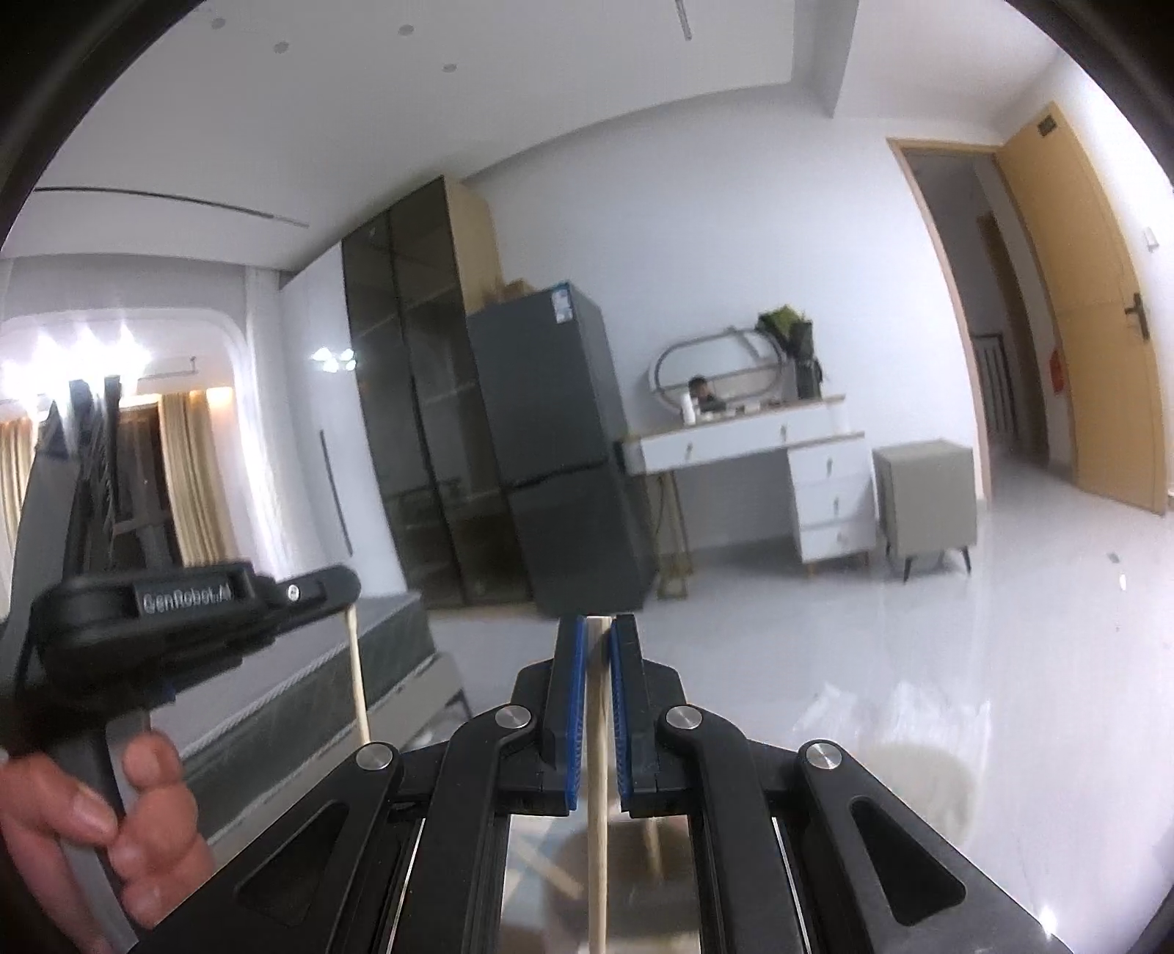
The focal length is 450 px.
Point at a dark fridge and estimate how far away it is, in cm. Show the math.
Position in the image: (540, 349)
Endpoints: (498, 470), (617, 442)
Size in the image = sqrt((617 - 498)^2 + (470 - 442)^2) = 122 px
True size ≈ 51.8 cm
Distance = focal length * true size / size in the image = 450 * 51.8 / 122 = 191.1 cm
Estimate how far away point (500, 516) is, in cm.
207.9
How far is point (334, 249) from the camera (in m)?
2.060
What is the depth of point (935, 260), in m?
1.579
